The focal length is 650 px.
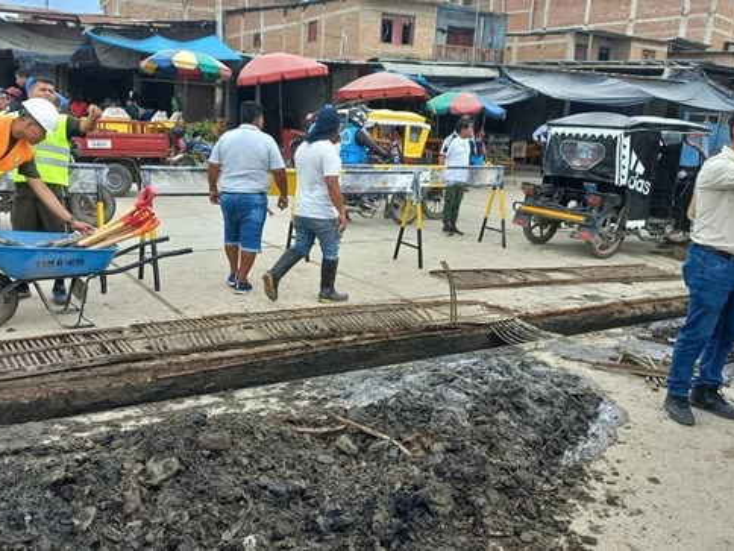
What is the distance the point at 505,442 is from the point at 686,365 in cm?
141

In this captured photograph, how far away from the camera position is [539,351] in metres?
5.32

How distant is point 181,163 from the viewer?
45.7 feet

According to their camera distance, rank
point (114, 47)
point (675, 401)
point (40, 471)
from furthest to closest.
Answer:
point (114, 47) → point (675, 401) → point (40, 471)

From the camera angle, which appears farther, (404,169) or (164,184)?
(404,169)

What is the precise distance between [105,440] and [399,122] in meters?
11.9

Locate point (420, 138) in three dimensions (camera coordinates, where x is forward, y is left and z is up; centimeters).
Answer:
(1498, -122, 312)

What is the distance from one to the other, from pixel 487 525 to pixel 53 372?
113 inches

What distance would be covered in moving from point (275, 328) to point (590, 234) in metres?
5.32

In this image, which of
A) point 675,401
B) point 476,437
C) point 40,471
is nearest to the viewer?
point 40,471

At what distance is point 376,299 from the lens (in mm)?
6347

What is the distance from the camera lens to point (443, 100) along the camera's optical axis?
19156mm

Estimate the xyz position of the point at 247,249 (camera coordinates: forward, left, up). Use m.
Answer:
(6.06, 1.11, 0.24)

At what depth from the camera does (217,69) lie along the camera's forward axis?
15.9 metres

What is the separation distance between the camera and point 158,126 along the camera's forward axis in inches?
525

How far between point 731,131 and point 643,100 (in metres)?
16.3

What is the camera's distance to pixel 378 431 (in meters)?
3.61

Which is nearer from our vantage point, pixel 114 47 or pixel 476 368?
pixel 476 368

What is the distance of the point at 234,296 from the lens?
20.1ft

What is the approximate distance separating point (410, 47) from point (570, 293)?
29367mm

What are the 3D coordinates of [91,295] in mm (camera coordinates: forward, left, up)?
(5965, 2557, -183)

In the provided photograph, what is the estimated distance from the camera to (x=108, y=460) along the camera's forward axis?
300 cm
